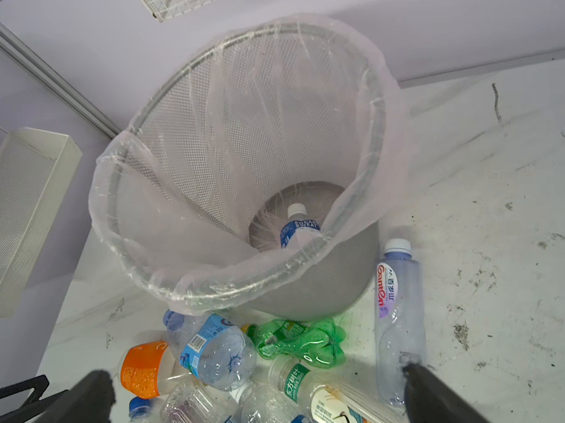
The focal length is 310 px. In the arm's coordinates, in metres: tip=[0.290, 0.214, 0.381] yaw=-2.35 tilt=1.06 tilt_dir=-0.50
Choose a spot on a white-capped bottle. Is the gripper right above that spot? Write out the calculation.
White-capped bottle: pixel (400, 331)
Where the gripper would land: (381, 393)
Error right in the image: about 0.035 m
Error up in the image: about 0.058 m
Image right, in the arm's axes = (cos(yaw), sin(yaw)) = (cos(-2.35), sin(-2.35)) = (-0.703, -0.711)
Image up, in the arm's axes = (-sin(yaw), cos(yaw)) = (0.711, -0.703)
Move = error right * image right + error up * image up = 0.035 * (-0.703, -0.711) + 0.058 * (0.711, -0.703) = (0.017, -0.066) m
Goal = tip + move = (0.290, 0.214) + (0.017, -0.066) = (0.307, 0.148) m
Distance to move = sqrt(0.017^2 + (-0.066)^2) = 0.068 m
Lined up (within 0.02 m)? 0.068 >= 0.02, so no
